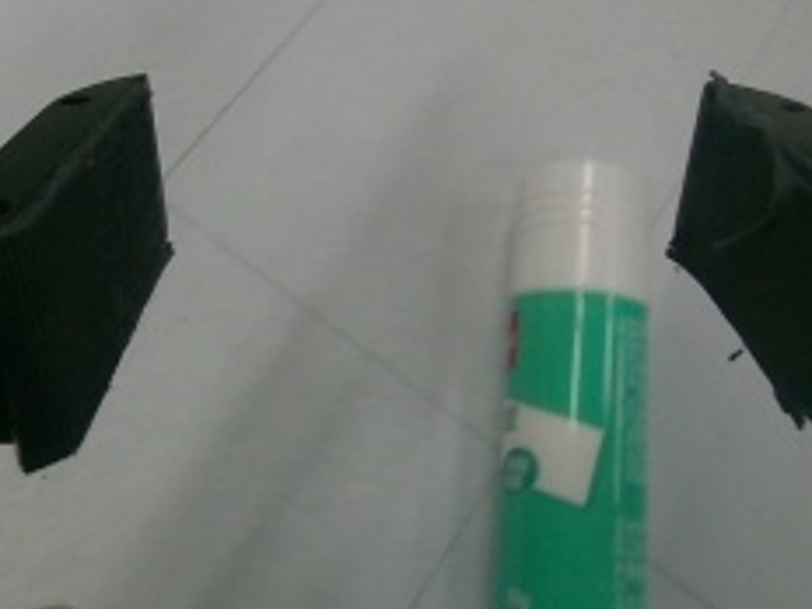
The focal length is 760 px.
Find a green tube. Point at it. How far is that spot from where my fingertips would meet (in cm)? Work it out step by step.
Where the fingertips would meet: at (404, 167), depth ≈ 10.8 cm
Green tube: at (568, 575), depth ≈ 11.9 cm
Ahead = object depth - fingertip depth = 11.9 - 10.8 = 1.1 cm
Right of the fingertips ≈ 2.6 cm
Down from the fingertips ≈ 6.4 cm
Distance = √(ahead² + right² + down²) = √(1.1² + 2.6² + 6.4²) = 7.0 cm
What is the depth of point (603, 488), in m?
0.121
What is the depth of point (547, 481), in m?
0.124
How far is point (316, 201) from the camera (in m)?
0.166
